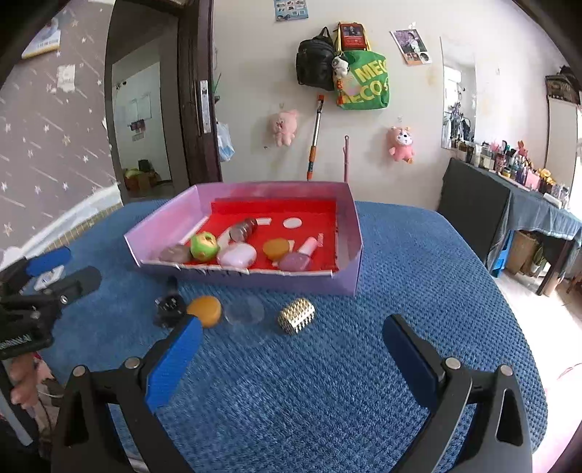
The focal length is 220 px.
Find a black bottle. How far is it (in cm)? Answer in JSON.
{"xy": [168, 305], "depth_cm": 22.2}
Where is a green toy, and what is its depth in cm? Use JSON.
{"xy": [204, 246], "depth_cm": 29.9}
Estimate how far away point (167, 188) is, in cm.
352.5
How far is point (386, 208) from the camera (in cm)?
46.7
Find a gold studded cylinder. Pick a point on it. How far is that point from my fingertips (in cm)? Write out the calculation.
Where the fingertips would meet: at (293, 313), depth: about 12.9 cm
Gold studded cylinder: at (297, 316), depth: about 20.8 cm
Forward = object depth - fingertip depth = 20.8 - 12.9 = 7.9 cm
Right of the fingertips: about 0.4 cm
Down from the fingertips: about 2.4 cm
Total distance = sqrt(forward^2 + right^2 + down^2) = sqrt(7.9^2 + 0.4^2 + 2.4^2) = 8.3 cm
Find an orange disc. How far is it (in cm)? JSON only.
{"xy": [205, 309], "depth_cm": 22.2}
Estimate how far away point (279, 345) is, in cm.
20.1
